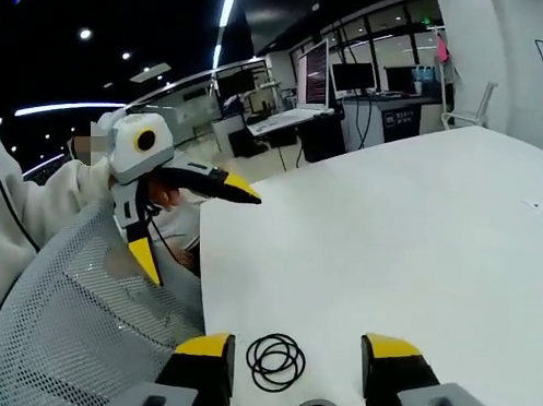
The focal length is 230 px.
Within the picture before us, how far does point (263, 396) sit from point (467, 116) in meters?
2.570

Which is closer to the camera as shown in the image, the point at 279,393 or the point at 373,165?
the point at 279,393

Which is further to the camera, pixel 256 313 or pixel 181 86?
pixel 181 86

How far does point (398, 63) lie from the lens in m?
2.861

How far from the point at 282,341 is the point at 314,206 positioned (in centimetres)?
25.5

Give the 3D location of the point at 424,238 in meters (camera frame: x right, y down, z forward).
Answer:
(0.206, 0.044, 0.261)

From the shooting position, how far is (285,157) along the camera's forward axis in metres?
3.226

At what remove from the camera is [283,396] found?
0.473 feet

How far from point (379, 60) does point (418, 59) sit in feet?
2.939

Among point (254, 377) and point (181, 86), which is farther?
point (181, 86)

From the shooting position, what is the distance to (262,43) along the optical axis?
76.0 cm

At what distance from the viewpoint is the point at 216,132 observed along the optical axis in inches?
147.04

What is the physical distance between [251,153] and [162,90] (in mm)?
3052

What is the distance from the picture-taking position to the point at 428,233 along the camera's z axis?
26.7 cm

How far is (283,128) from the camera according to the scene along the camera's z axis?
2.190 feet

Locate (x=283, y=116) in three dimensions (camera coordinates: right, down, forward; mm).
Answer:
(40, -325, 821)

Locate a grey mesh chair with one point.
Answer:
(74, 365)

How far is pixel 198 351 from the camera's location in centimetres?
8.3

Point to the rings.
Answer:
[275, 362]
